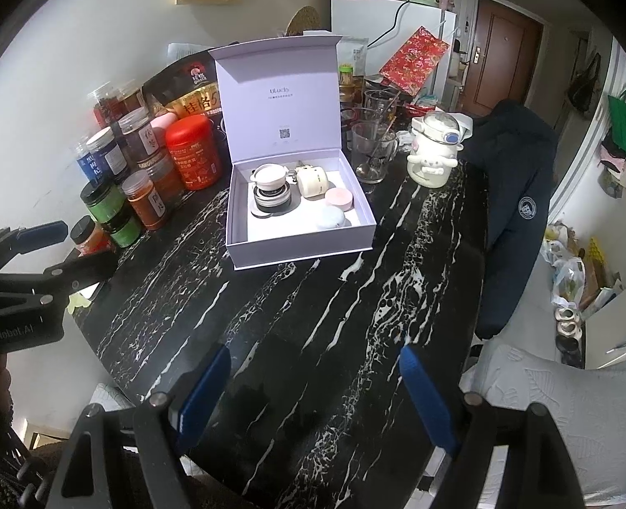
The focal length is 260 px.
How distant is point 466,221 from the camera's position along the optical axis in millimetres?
451

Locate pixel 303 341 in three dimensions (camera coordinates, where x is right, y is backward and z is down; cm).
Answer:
(-1.2, -32.3, 11.4)

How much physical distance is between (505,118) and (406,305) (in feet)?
2.072

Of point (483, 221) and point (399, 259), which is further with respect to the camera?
point (483, 221)

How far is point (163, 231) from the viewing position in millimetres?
457

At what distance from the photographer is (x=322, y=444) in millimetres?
242

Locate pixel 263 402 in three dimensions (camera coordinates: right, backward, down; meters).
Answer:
(-0.062, -0.275, 0.181)

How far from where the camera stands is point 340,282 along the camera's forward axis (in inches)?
14.81

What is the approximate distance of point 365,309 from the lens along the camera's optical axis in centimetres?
34.9

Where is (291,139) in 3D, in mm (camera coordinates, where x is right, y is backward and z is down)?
(-41, -466, -226)

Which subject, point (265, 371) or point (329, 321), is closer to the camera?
point (265, 371)

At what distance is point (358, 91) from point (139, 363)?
88.3cm

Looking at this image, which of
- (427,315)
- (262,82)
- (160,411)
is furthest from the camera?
(262,82)

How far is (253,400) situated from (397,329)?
0.700 ft

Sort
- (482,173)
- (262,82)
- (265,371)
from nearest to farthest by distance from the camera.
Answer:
(265,371)
(262,82)
(482,173)

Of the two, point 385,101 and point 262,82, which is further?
point 385,101

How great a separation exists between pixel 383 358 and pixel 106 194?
53.2 centimetres

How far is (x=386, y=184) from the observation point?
1.683 feet

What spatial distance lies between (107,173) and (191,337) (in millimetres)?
357

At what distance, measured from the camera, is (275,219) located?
452mm

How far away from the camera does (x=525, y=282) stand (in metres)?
0.500

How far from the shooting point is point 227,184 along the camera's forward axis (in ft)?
1.744

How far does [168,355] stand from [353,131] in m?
0.498
